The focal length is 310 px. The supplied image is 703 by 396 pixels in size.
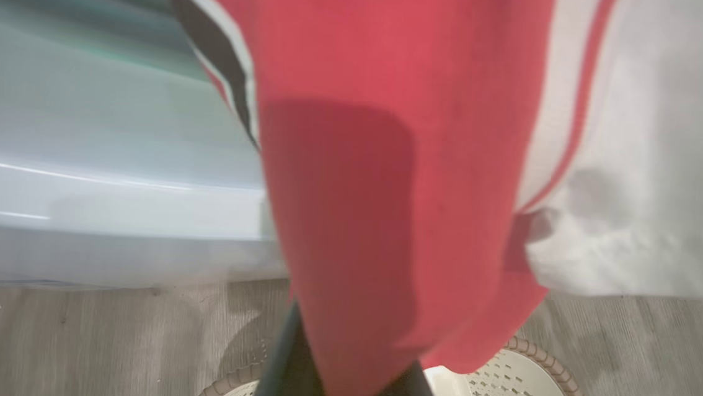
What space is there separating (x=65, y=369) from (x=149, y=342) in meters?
0.102

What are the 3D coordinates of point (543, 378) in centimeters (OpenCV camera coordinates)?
(14.5, 13.6, 22.5)

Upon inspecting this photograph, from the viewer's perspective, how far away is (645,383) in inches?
15.30

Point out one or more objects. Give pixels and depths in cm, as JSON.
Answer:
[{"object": "basket", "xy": [514, 379], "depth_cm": 24.9}]

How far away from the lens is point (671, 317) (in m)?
0.429

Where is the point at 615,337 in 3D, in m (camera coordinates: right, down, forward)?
(0.365, 0.193, 0.407)

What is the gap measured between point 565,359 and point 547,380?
0.228m

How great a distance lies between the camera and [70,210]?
115mm

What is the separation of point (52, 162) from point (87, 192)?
0.053 ft

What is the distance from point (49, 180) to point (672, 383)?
0.680 metres

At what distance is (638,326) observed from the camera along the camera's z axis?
417 mm

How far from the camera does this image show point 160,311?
36.2 cm

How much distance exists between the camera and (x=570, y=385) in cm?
21.6

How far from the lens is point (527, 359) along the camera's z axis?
23.3cm

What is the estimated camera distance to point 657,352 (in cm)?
40.7
